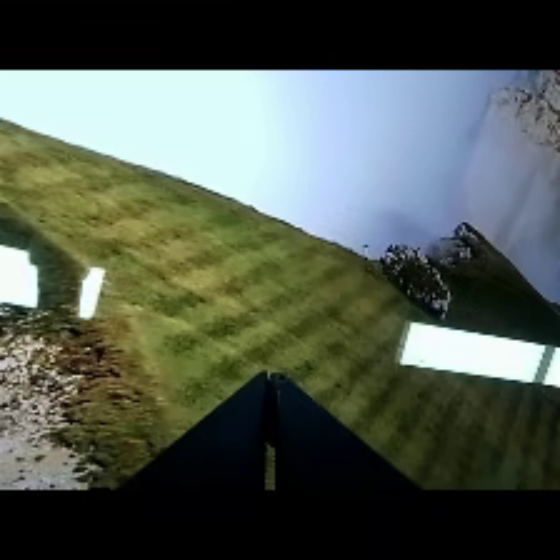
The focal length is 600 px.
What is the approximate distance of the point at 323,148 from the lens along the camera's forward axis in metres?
0.442

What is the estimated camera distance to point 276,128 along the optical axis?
42.8cm

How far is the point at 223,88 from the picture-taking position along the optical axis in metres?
0.411

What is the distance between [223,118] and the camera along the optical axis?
1.359 ft

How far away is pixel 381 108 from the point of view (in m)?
0.452

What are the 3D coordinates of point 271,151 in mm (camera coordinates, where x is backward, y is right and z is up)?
(-430, 7, 99)

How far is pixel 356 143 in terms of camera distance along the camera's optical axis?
450 mm

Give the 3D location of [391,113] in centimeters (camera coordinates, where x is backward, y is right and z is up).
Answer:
(-45.5, 9.9, 13.4)

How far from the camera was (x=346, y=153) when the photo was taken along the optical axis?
0.449 m

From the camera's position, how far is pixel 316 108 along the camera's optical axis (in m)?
0.435

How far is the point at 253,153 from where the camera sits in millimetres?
426

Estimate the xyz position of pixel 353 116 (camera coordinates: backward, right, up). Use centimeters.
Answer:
(-44.5, 6.9, 12.9)
